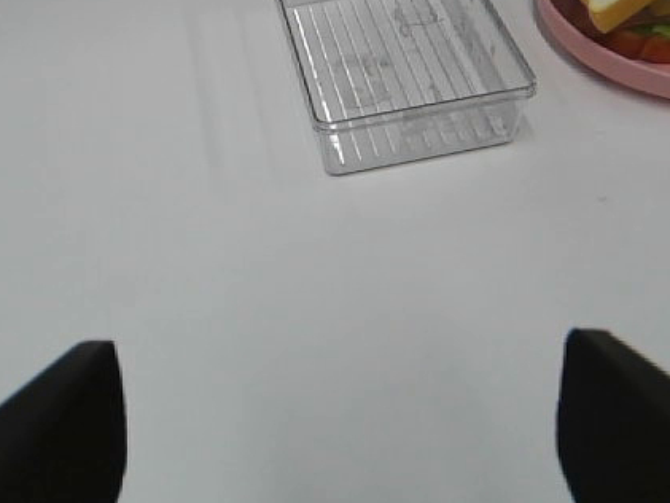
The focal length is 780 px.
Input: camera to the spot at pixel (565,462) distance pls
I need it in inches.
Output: Roughly 4.8in from the viewpoint.
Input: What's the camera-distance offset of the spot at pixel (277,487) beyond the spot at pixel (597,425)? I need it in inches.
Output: 10.2in.
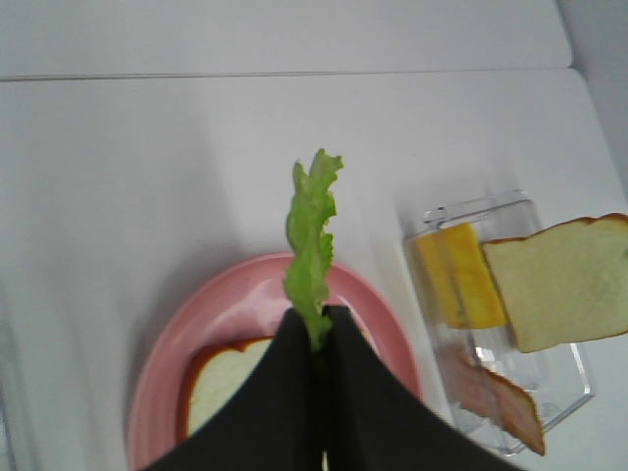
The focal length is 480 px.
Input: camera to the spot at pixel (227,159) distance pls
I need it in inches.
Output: Roughly 14.4in from the viewpoint.
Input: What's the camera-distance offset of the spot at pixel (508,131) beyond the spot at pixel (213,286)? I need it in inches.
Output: 9.7in.
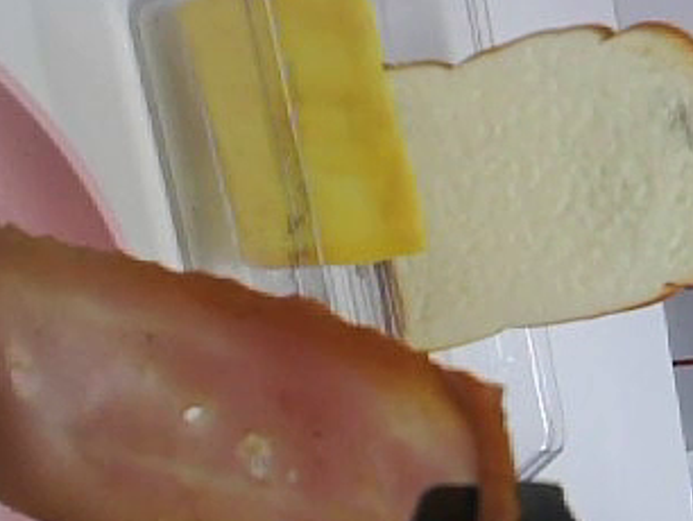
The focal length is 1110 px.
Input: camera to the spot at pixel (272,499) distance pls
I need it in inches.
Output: Roughly 5.4in from the viewpoint.
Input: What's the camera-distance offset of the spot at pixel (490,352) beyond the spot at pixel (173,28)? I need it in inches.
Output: 5.1in.
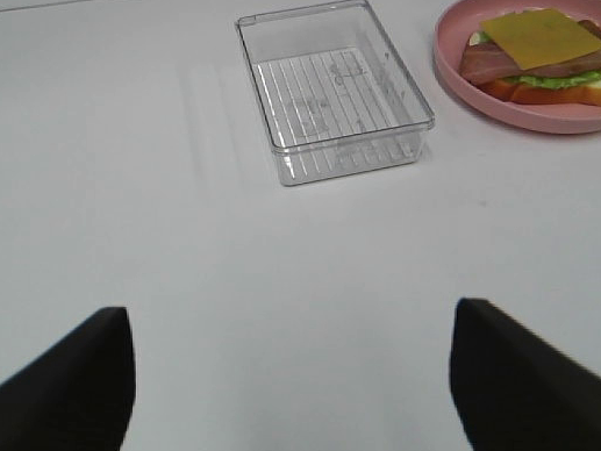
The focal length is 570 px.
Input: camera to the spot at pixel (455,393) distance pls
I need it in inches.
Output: Roughly 4.8in from the viewpoint.
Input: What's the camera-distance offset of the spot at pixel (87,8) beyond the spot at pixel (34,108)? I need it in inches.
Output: 4.1in.
